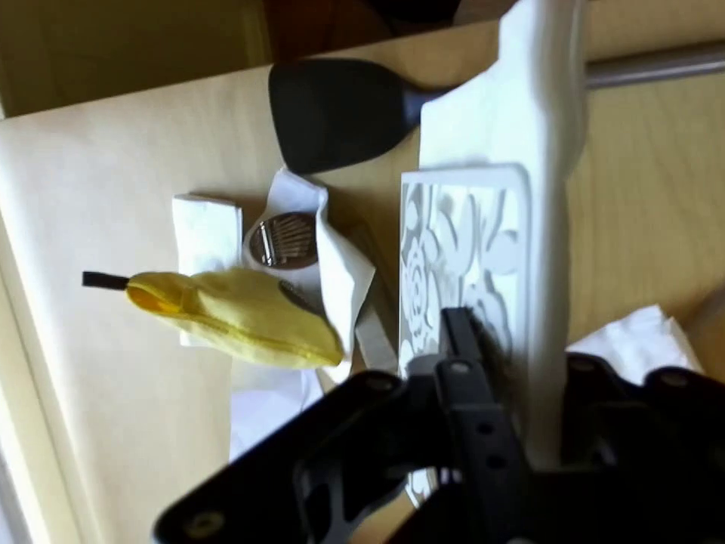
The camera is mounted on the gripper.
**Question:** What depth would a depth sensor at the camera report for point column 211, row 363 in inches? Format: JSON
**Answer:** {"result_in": 24.2}

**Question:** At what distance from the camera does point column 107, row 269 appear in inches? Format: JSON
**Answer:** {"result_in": 25.0}

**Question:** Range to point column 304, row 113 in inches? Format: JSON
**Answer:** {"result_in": 18.1}

